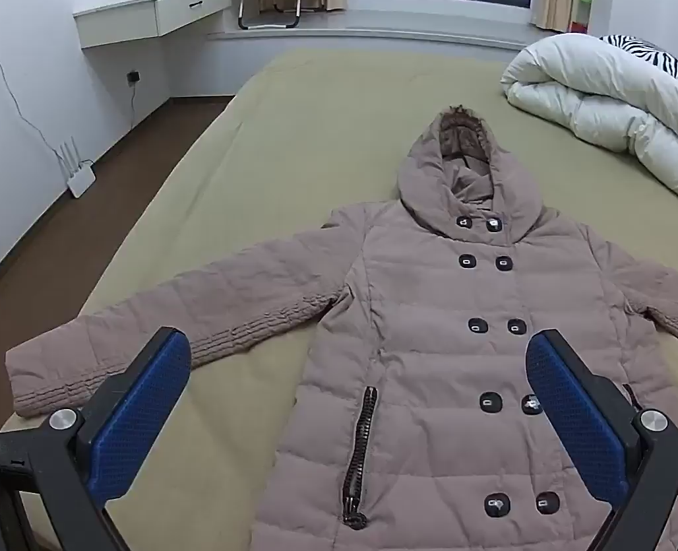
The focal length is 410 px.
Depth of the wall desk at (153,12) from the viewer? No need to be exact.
139 cm from the camera.
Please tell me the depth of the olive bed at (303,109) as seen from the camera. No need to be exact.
Roughly 108 cm.
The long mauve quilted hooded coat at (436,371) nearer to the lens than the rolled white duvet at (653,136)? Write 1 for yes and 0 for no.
1
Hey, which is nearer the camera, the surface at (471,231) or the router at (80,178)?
It looks like the surface at (471,231) is nearer.
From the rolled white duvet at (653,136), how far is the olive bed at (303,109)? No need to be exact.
Best guess: 99 cm.
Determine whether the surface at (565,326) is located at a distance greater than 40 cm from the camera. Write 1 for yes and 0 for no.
1
